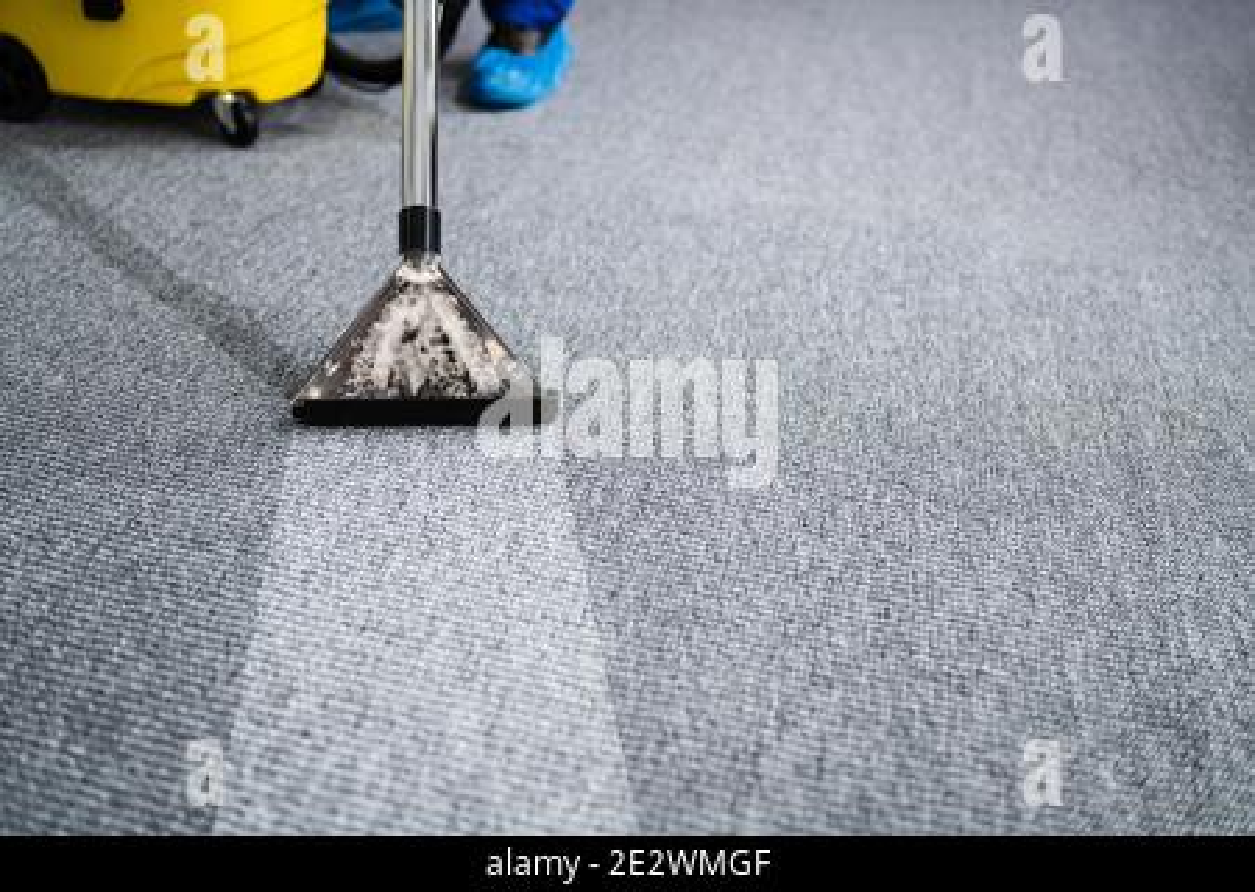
Am I right that the dirty nozzle is closer to the camera than the blue shoe cover located at [520, 73], or not?
=> yes
I'd like to know which is nearer the camera: the surface at [734, 754] or the surface at [422, 274]. Tell me briefly.
=> The surface at [734, 754] is nearer.
The blue shoe cover located at [520, 73] and the dirty nozzle located at [416, 360]: distance? Tell me briefly.
=> Around 0.85 m, point to point.
Can you estimate how far the surface at [734, 754] is from the surface at [422, 274]? Tell me briefly.
=> Somewhere around 0.56 m.
Give an estimate of the distance between the surface at [37, 636] and the surface at [101, 366]. Tell me briefly.
=> Around 0.37 m.
Ranking the surface at [37, 636] and the surface at [101, 366] by distance from the camera, which comes out farther? Tell me briefly.
=> The surface at [101, 366] is further away.
